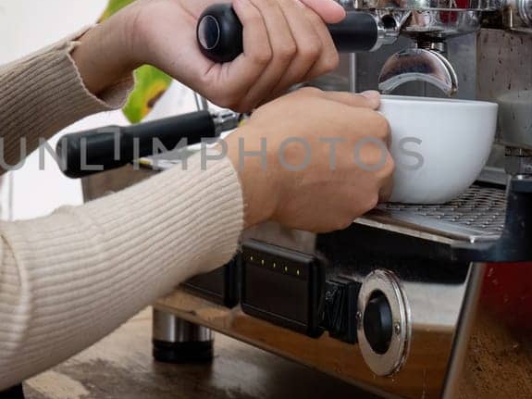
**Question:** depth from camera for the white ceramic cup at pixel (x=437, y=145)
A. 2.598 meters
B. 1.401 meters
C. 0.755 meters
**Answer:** B

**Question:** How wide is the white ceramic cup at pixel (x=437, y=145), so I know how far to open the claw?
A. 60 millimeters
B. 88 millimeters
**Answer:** B

